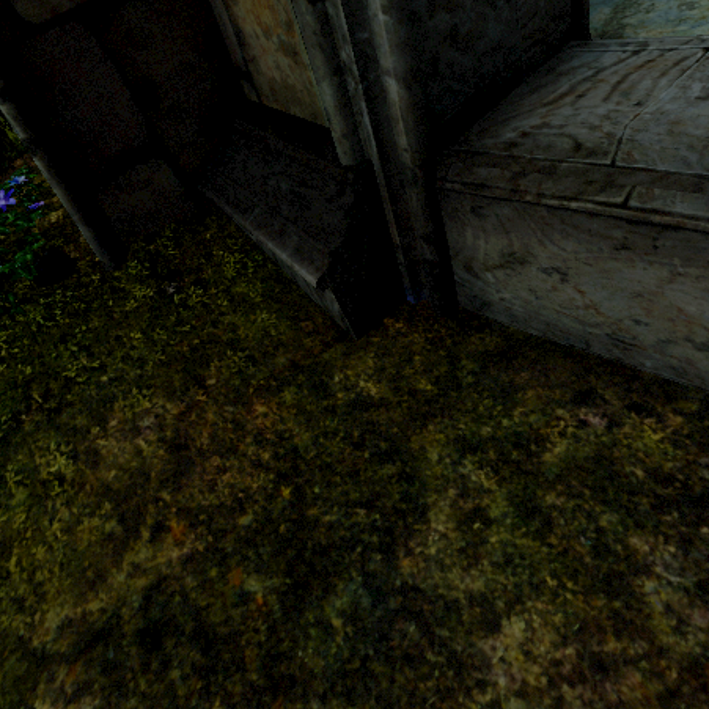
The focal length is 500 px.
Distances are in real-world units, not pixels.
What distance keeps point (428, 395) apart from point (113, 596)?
945 mm

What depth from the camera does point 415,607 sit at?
3.74 ft

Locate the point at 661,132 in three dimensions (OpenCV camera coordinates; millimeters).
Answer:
(650, -478, 1064)

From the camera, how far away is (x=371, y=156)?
50.4 inches

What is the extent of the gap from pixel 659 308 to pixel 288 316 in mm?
1066

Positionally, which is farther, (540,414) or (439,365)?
(439,365)

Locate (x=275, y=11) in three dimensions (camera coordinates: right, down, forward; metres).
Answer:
(-0.22, -0.97, 1.30)

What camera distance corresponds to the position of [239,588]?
1.23 m

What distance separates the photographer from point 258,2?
134 centimetres

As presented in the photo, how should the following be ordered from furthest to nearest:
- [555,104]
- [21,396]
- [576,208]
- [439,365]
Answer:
[21,396] > [439,365] > [555,104] > [576,208]

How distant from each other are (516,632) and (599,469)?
403 mm

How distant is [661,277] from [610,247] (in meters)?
0.11

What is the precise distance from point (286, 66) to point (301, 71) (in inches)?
3.3

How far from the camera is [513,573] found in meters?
1.14

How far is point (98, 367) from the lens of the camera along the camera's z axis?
1648 mm

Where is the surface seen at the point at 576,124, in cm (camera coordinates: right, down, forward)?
(52, -55, 117)

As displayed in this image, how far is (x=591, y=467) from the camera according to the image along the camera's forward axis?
48.8 inches

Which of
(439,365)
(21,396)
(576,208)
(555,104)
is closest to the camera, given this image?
(576,208)

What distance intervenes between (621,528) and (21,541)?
4.84ft

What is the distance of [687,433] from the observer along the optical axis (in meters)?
1.24

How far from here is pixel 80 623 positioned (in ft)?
4.08

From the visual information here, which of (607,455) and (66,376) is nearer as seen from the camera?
(607,455)
